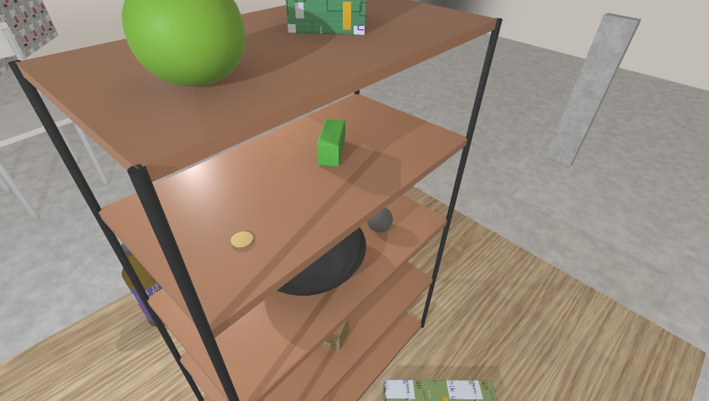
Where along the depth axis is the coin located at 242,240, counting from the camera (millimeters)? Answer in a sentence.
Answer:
It's 353 millimeters away.
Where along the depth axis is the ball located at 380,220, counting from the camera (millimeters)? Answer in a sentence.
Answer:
It's 555 millimeters away.
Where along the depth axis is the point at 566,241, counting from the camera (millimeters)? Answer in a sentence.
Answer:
It's 1997 millimeters away.
